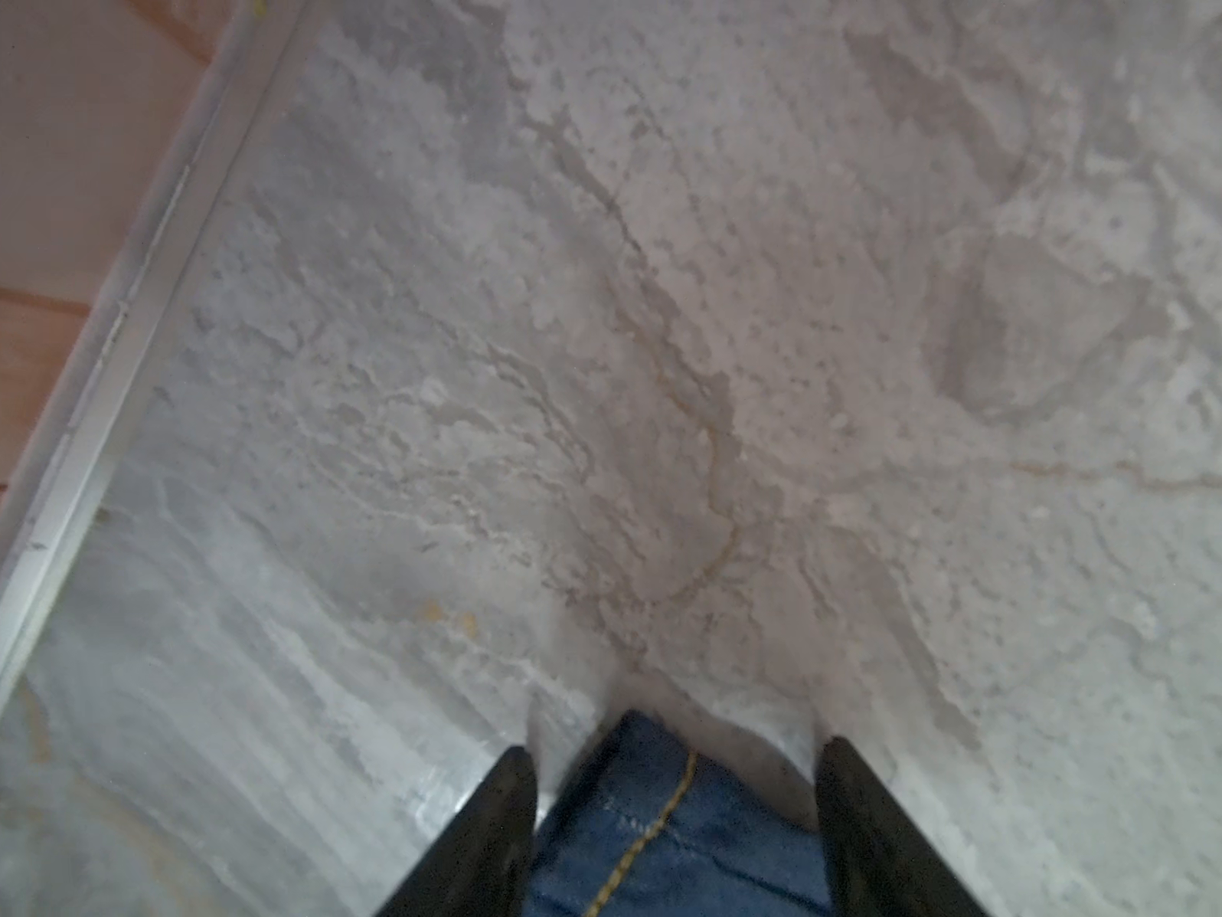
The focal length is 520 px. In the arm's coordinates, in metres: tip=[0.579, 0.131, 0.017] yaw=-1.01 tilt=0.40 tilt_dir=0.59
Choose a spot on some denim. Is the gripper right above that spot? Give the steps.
Denim: at (730, 863)
Where the gripper would land: (674, 761)
Error right in the picture ≈ 0.010 m
Error up in the picture ≈ -0.016 m
Picture right, in the arm's axes = (cos(yaw), sin(yaw)) = (cos(-1.01), sin(-1.01)) = (0.532, -0.847)
Picture up, in the arm's axes = (-sin(yaw), cos(yaw)) = (0.847, 0.532)
Move = error right × picture right + error up × picture up = 0.010 × (0.532, -0.847) + (-0.016) × (0.847, 0.532) = (-0.008, -0.017) m
Target = tip + move = (0.579, 0.131) + (-0.008, -0.017) = (0.571, 0.114) m
Length of the move = √((-0.008)² + (-0.017)²) = 0.019 m
Lined up (within 0.02 m)? 0.019 < 0.02, so yes
